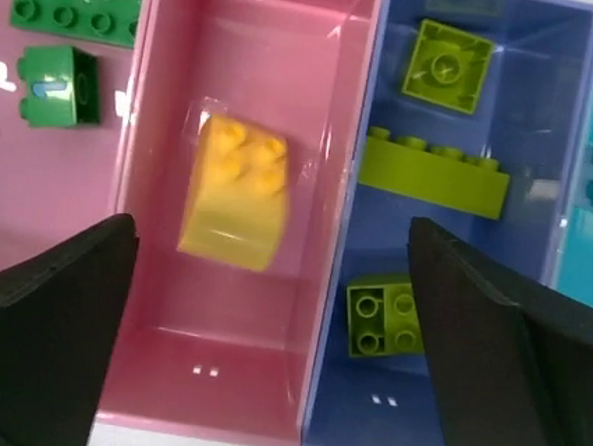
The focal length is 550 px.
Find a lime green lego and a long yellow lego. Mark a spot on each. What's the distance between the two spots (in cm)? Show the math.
Lime green lego: at (447, 71), depth ≈ 23.1 cm
Long yellow lego: at (237, 201), depth ≈ 19.7 cm
Difference across the image ≈ 10.0 cm
Depth difference = 23.1 − 19.7 = 3.4 cm
Straight-line distance = √(difference across the image² + depth difference²) = √(10.0² + 3.4²) = 10.6 cm
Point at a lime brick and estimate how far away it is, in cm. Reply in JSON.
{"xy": [447, 177], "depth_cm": 21.8}
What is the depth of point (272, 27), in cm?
24.5
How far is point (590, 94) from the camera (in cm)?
18.1
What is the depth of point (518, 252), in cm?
20.4
